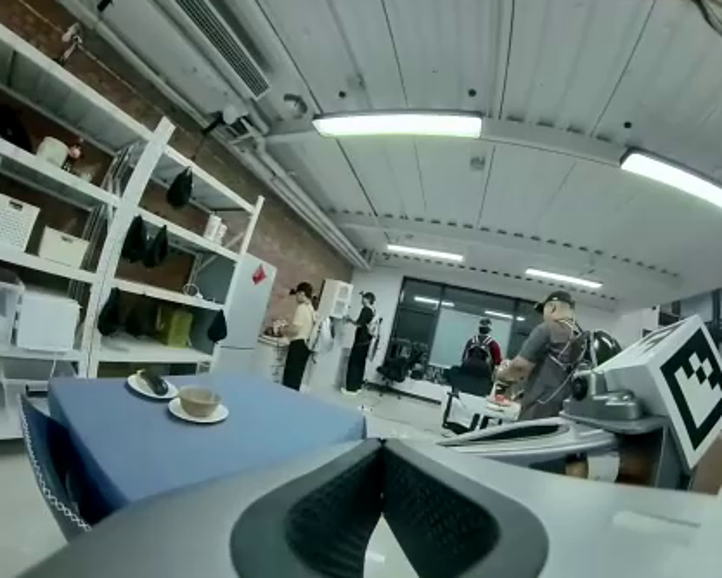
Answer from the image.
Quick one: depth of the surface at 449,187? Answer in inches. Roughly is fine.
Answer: Approx. 106 in
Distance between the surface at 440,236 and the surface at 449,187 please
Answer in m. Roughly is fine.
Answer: Approx. 0.86 m
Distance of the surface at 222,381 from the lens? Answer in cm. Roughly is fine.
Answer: Approx. 87 cm
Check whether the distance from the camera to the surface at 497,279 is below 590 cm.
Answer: Yes
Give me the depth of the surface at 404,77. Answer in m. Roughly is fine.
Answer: Approx. 1.55 m
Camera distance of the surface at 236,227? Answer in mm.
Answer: Approx. 2655 mm
